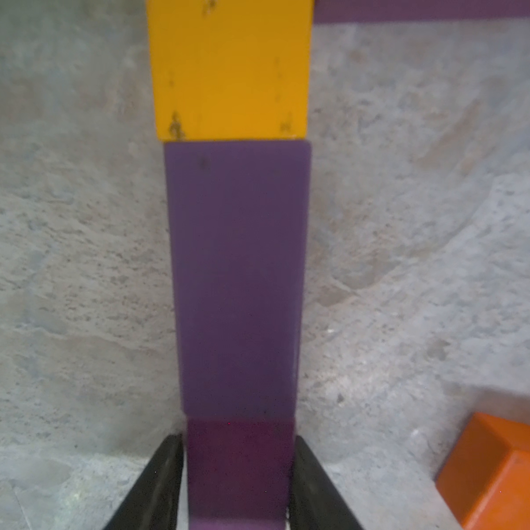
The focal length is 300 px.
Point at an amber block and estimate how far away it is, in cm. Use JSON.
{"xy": [521, 475], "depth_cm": 7.8}
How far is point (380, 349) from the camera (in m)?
0.082
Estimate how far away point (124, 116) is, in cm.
6.8
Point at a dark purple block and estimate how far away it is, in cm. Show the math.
Position in the image: (238, 453)
Opposite edges: (187, 474), (289, 474)
Size in the image = 289 − 187 = 102 px
Real size ≈ 2.8 cm
Distance from the camera = focal length × real size ÷ size in the image = 300 × 2.8 ÷ 102 = 8.2 cm
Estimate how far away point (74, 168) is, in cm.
7.1
